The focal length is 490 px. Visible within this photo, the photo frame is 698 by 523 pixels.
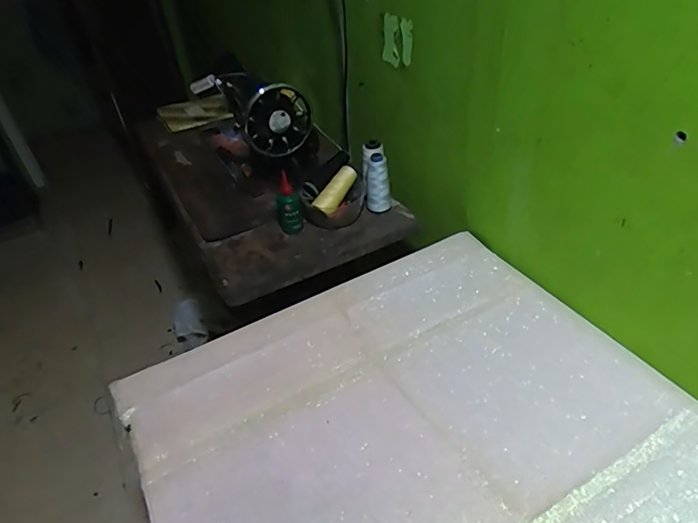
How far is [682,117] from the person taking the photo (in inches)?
19.03

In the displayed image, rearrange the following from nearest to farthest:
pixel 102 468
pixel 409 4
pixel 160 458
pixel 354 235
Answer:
pixel 160 458, pixel 409 4, pixel 354 235, pixel 102 468

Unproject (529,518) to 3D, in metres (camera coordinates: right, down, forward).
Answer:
(0.184, 0.262, 0.505)

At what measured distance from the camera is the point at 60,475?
1.354 meters

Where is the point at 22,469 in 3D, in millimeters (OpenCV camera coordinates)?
(-914, 583, 1383)

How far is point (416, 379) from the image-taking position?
65.1 cm

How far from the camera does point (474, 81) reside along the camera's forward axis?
0.712 m

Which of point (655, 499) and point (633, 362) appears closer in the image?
point (655, 499)

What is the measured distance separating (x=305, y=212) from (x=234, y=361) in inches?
12.76

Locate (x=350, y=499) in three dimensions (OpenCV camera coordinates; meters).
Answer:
(0.002, 0.259, 0.537)

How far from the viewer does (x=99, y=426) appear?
4.810ft

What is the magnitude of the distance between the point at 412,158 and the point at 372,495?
2.082ft

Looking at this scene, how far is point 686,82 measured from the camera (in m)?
0.469

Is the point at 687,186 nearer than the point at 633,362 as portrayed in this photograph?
Yes

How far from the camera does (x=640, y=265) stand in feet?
1.959

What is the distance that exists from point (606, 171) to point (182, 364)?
60.1 centimetres

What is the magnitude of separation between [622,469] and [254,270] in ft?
1.969

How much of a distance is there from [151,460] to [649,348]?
0.641m

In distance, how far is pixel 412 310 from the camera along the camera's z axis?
0.738 meters

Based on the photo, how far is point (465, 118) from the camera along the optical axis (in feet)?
2.564

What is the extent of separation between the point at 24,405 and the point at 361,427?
1.396 m

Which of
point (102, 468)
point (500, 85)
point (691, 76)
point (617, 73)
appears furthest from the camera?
point (102, 468)

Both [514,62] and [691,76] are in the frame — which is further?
[514,62]
